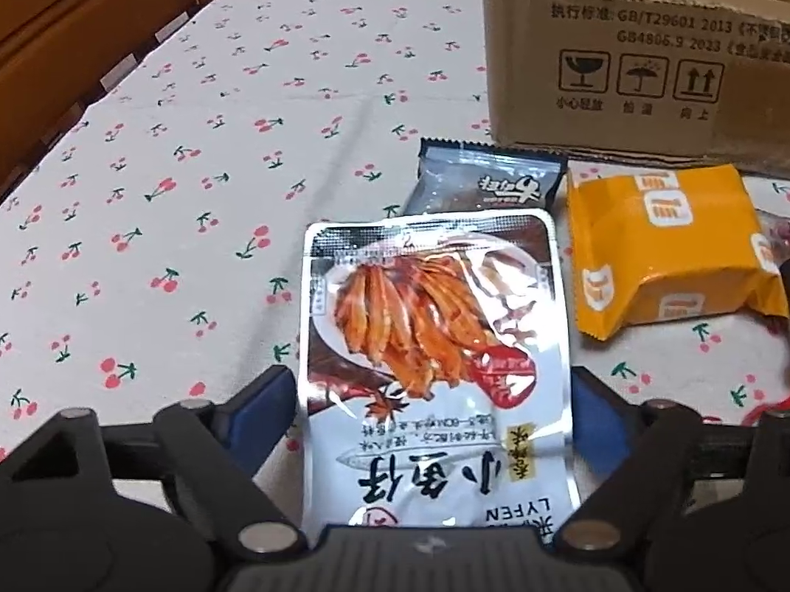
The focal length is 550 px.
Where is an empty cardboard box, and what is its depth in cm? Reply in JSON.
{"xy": [717, 96], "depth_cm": 19.7}
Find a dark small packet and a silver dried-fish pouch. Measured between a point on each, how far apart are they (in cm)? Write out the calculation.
Dark small packet: at (487, 186), depth ≈ 19.6 cm
Silver dried-fish pouch: at (431, 340), depth ≈ 14.5 cm
Offset in the image plane ≈ 5.1 cm
Depth offset = 19.6 − 14.5 = 5.1 cm
Distance = √(offset in the image plane² + depth offset²) = √(5.1² + 5.1²) = 7.2 cm
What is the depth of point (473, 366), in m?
0.141
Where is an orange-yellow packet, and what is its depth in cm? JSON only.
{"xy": [657, 252], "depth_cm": 16.2}
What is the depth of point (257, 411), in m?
0.115
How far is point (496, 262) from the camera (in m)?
0.154
